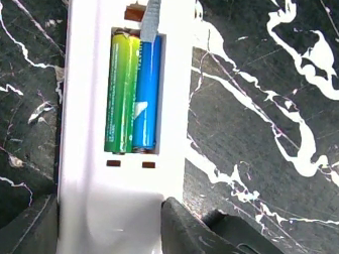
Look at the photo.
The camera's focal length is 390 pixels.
the remote control at (121, 202) from gripper fingertips (mm): 6
